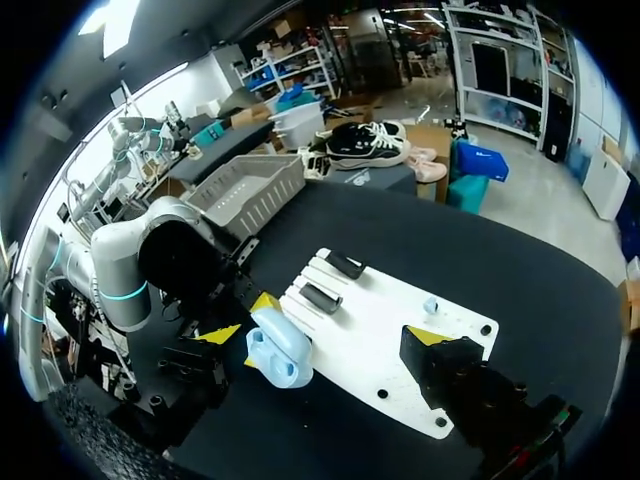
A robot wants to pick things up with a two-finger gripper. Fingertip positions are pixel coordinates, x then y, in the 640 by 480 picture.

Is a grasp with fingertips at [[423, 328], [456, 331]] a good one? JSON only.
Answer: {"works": false, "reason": "slips"}

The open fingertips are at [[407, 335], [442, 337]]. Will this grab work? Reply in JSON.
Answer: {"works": false, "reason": "misses"}

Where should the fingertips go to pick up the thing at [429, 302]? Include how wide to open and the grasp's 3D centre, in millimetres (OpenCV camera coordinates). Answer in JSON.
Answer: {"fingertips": [[413, 307], [441, 317]], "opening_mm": 37, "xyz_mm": [126, 75, 228]}

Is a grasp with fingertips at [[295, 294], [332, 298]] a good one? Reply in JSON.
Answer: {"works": false, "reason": "finger_hits_object"}

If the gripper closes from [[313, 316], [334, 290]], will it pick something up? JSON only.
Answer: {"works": true}

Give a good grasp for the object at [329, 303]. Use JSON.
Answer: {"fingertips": [[314, 315], [332, 291]]}

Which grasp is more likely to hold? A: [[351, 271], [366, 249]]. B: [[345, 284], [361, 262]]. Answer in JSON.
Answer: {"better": "B", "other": "finger_hits_object"}

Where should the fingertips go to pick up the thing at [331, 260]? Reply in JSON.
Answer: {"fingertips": [[338, 281], [355, 259]]}

